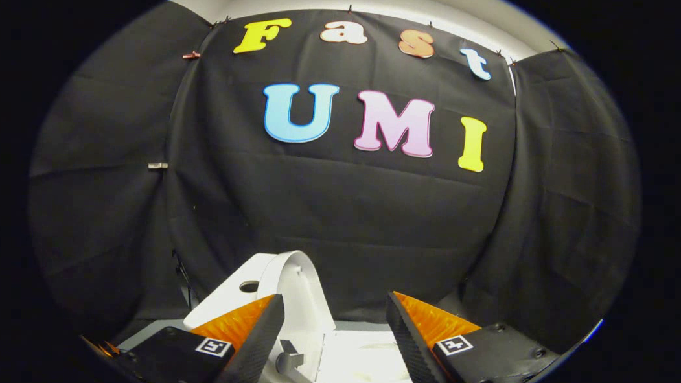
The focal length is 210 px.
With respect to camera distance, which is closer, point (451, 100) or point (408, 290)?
point (451, 100)

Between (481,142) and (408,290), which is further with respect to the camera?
(408,290)

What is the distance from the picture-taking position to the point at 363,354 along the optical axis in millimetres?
419

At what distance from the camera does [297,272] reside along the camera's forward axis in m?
0.45

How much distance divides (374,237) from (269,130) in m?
0.71

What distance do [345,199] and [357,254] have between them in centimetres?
29.9

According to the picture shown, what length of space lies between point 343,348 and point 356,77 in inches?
46.75

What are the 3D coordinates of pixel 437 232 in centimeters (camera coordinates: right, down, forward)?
(46.6, 21.9, 92.1)

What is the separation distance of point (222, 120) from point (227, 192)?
0.39 m

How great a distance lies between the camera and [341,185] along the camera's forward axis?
88.0 cm

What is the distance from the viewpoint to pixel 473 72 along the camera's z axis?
2.732 ft

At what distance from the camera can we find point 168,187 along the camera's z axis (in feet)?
2.68

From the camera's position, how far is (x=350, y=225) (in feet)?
2.96

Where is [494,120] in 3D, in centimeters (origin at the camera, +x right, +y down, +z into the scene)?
(82.5, -46.6, 86.4)

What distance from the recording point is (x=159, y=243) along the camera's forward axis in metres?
0.78

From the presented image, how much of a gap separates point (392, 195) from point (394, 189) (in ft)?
0.10

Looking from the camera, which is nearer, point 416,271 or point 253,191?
point 253,191

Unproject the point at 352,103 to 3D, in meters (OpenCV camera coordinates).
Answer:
(0.054, -0.444, 0.856)

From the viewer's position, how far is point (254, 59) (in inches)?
32.11

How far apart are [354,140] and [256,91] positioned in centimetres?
53.8

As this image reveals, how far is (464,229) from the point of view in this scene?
927 mm
